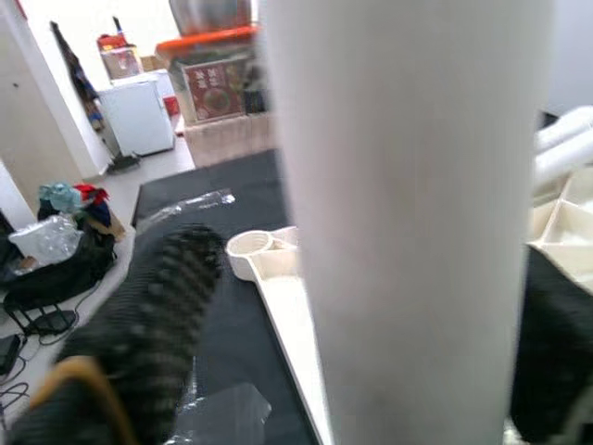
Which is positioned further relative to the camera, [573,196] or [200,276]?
[573,196]

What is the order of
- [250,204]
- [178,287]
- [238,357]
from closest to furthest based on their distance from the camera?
[178,287], [238,357], [250,204]

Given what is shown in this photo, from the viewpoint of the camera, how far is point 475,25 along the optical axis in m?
0.044

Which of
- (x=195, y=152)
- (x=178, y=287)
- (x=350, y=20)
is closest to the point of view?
(x=350, y=20)

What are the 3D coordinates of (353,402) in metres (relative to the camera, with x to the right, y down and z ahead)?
(0.010, 0.033, 0.067)

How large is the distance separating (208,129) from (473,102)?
4.356 ft

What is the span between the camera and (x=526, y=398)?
6.4 cm

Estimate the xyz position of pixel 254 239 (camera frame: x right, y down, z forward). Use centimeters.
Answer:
(-5.1, 2.7, 42.7)

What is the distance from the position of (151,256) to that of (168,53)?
1308mm

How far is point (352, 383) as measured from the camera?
2.58 inches

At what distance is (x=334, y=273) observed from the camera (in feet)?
0.199

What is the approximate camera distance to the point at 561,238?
0.370 metres

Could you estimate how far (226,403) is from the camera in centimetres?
28.0

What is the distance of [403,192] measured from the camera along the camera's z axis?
2.10 inches

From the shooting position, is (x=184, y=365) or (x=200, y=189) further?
(x=200, y=189)

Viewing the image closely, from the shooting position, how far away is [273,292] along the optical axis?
36.0 cm

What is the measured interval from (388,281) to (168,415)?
0.045 metres

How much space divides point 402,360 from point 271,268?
333 mm

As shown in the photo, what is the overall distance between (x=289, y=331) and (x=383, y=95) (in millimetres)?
285

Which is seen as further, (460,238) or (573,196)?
(573,196)

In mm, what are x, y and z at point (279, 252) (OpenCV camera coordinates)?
(-21, 39, 393)

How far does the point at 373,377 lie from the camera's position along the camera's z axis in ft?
0.203

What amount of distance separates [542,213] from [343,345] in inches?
15.94
